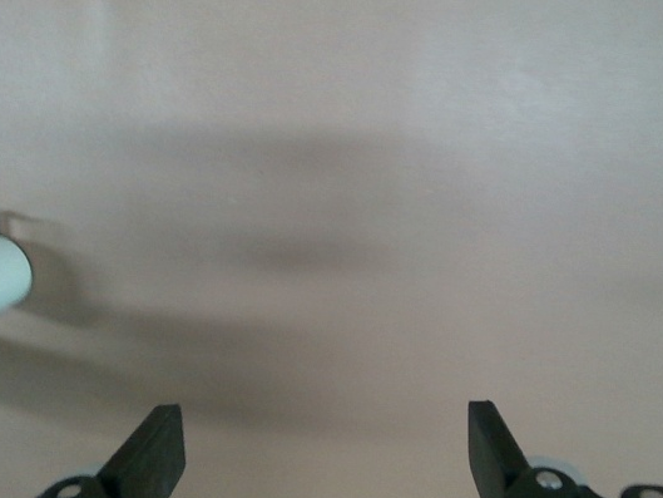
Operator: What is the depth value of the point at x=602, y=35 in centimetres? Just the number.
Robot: 37.8
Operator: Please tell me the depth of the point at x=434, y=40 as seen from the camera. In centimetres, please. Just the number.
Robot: 40.2
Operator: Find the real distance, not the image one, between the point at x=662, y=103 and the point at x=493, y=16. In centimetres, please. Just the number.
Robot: 15.9
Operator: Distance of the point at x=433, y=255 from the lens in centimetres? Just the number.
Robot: 45.0
